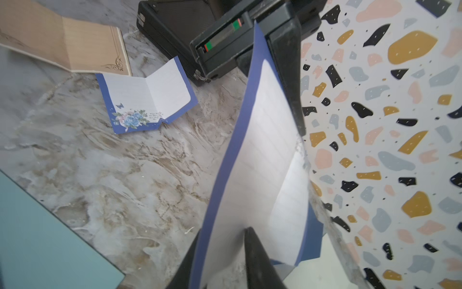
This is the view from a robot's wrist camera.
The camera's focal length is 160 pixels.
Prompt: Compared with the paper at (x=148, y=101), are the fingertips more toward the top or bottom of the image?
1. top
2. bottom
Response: 2. bottom

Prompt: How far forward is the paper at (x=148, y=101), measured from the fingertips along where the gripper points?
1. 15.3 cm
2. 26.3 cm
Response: 2. 26.3 cm

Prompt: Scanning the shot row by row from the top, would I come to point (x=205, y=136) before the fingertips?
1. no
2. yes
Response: 2. yes

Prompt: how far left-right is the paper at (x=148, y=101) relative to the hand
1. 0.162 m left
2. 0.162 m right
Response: 1. 0.162 m left

